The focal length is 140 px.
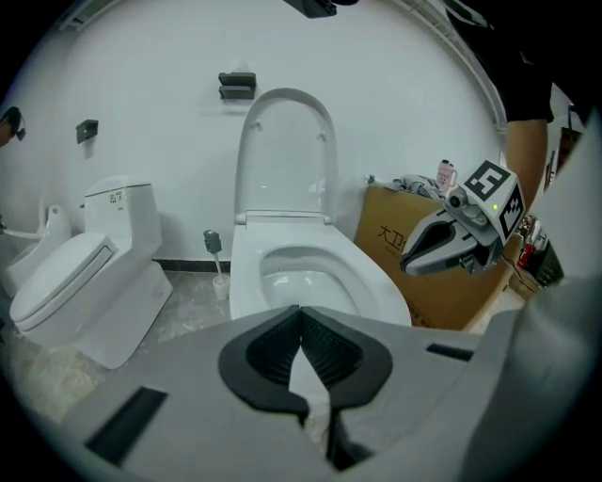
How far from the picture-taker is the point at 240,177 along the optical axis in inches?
17.92

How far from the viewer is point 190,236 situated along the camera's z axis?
73.7 cm

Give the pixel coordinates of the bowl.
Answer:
[307, 272]

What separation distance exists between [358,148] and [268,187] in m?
0.628

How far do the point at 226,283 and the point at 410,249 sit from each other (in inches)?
31.20

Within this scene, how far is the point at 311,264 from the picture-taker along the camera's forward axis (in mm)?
491

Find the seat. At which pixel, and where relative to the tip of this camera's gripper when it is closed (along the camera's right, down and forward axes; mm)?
[380,281], offset (172, 41, 173)

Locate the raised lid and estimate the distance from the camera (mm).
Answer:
[285,152], 485 mm

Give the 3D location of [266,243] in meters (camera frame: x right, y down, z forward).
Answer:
(-0.091, 0.011, 0.389)

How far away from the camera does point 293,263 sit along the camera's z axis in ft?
1.601

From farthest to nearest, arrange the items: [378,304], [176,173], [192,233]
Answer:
[192,233] > [176,173] > [378,304]

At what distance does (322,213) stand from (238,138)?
1.855 feet

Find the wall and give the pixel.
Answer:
[396,95]

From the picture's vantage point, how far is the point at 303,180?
1.766ft

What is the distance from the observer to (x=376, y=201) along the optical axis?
746mm

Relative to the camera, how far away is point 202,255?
0.801 metres

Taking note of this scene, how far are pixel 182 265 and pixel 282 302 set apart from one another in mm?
784

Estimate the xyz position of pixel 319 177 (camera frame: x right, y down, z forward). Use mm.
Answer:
(82, -256, 553)

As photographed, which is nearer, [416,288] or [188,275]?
[416,288]

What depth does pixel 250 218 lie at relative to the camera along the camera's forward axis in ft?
1.550

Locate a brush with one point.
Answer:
[216, 265]

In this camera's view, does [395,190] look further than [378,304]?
Yes
